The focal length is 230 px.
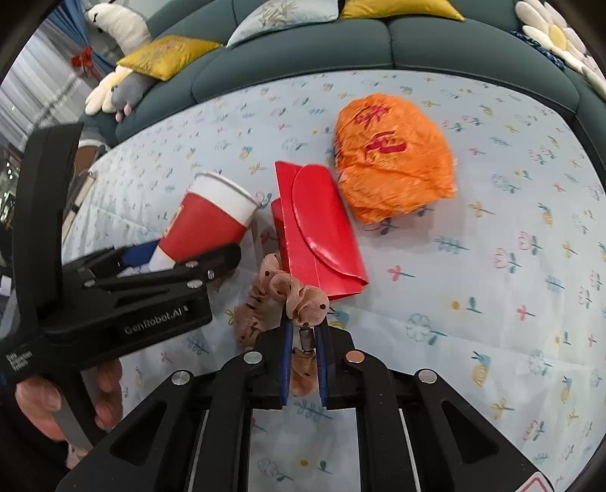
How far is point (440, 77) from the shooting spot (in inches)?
7.80

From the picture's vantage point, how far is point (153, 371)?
0.161 metres

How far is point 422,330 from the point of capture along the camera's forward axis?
0.120 metres

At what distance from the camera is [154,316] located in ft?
0.263

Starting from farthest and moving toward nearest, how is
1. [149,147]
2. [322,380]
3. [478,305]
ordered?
[149,147]
[478,305]
[322,380]

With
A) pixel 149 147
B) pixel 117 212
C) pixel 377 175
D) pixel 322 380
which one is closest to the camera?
pixel 322 380

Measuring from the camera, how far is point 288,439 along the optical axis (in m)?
0.115

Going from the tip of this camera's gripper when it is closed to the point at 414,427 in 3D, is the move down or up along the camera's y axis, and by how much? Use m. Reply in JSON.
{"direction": "down", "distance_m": 0.020}

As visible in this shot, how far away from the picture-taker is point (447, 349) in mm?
111

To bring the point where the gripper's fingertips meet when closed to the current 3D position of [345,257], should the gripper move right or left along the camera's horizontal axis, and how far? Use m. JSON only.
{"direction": "right", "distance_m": 0.022}

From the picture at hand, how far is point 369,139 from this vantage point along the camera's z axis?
0.509 feet

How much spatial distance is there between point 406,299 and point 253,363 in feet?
0.320

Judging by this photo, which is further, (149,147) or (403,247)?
(149,147)

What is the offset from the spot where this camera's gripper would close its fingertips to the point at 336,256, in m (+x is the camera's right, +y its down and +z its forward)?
(0.017, -0.035, 0.000)

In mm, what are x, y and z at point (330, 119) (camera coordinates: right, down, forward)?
(26, -137, 210)

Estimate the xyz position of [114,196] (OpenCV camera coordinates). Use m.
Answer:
(-0.343, -0.104, 0.313)

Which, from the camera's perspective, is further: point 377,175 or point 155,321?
point 377,175

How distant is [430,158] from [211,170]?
21.3cm

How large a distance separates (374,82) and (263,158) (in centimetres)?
17.1

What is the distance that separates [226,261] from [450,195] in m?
0.145

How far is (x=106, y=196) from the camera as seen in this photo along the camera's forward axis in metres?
0.335

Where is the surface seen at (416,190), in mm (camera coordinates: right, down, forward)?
(67, -38, 125)

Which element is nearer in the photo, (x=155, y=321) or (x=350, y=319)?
(x=155, y=321)

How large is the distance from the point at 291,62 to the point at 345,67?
15.8 centimetres

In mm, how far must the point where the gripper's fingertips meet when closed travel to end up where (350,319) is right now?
28

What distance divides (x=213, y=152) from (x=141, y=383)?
0.264 meters

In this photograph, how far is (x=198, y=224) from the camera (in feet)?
0.464
